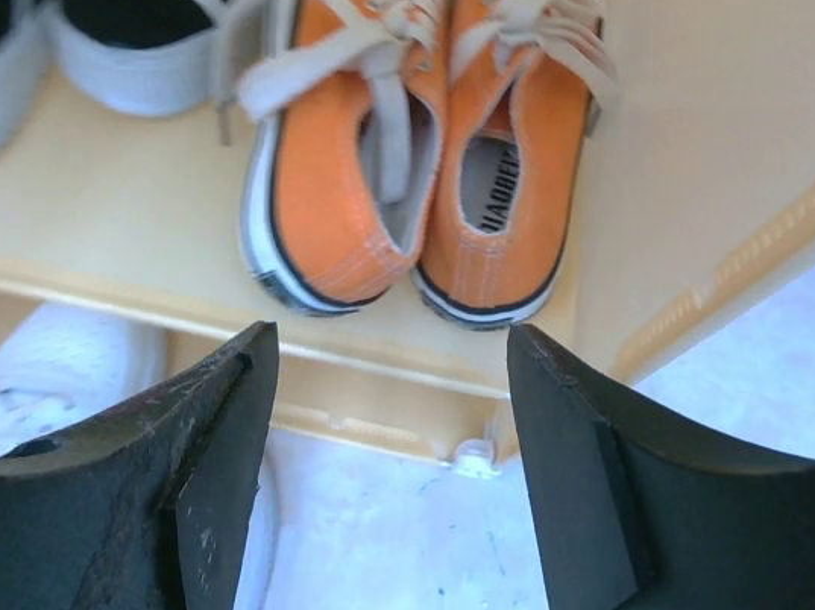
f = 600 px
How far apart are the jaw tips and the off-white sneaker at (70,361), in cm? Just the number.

24.3

